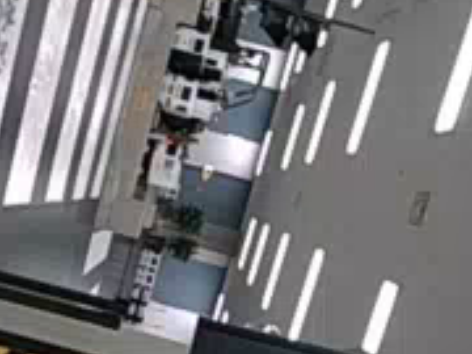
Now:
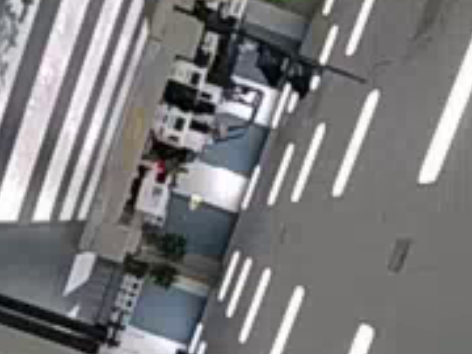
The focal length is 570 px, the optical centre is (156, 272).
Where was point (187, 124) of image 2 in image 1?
[194, 93]
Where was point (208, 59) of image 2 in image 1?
[210, 24]
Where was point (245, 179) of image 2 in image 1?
[256, 145]
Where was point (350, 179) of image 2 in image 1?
[363, 135]
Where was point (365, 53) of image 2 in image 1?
[372, 3]
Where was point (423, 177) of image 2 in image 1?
[440, 125]
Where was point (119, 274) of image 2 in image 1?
[137, 250]
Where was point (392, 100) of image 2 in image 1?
[402, 50]
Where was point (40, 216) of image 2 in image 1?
[53, 196]
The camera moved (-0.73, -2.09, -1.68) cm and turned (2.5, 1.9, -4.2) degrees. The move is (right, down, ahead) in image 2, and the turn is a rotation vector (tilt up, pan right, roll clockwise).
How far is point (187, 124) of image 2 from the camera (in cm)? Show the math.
Match in image 1: (194, 93)
Lens distortion: small
Without the rotation = (194, 93) rotated by (-2.5, -1.9, 4.2) degrees = (187, 123)
Parallax in y = 123 - 124 = -1 px, too small to triangulate
Depth by eye ≈ 821.0 cm
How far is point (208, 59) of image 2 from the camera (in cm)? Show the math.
Match in image 1: (210, 24)
Lens distortion: small
Without the rotation = (210, 24) rotated by (-2.5, -1.9, 4.2) degrees = (207, 58)
Parallax in x = 207 - 208 = -1 px, too small to triangulate
Depth by eye ≈ 779.9 cm
